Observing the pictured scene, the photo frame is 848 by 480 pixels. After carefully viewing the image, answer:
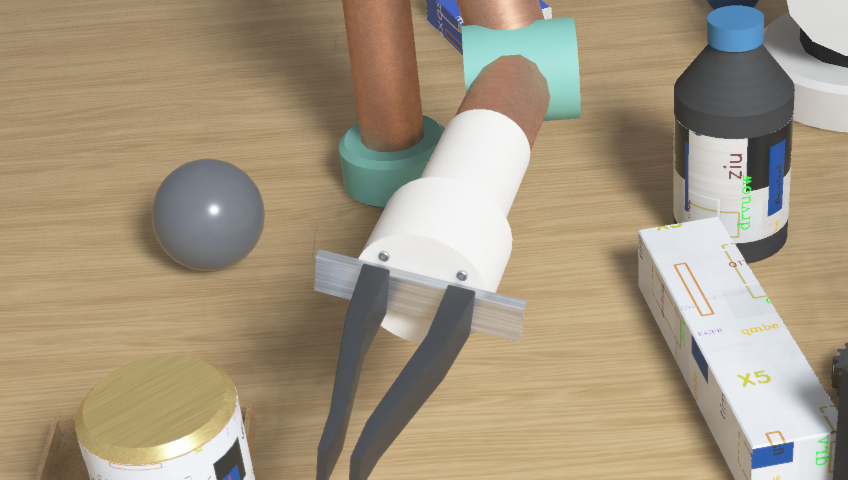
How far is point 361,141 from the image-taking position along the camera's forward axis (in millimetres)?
935

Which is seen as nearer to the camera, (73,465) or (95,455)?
(95,455)

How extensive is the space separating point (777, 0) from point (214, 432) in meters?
0.69

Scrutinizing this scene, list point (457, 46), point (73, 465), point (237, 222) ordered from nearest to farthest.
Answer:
1. point (73, 465)
2. point (237, 222)
3. point (457, 46)

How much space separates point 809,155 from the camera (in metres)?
0.94

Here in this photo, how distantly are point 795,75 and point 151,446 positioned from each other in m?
0.54

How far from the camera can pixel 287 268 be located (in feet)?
2.92

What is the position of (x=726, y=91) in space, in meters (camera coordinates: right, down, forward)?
(0.162, -0.080, 0.799)

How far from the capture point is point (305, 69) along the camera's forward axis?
43.50 inches

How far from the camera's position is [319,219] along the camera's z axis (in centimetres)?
93.2

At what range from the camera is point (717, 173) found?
820 millimetres

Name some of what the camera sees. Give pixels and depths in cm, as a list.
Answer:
- ball (208,215): 85.2 cm

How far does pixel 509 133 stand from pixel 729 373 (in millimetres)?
156

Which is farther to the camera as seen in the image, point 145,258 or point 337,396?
point 145,258

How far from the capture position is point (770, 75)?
80.2 cm

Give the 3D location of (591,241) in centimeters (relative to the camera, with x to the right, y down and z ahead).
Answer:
(9.9, 0.1, 88.4)

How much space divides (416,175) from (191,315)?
0.542 ft

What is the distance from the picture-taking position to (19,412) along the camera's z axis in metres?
0.80
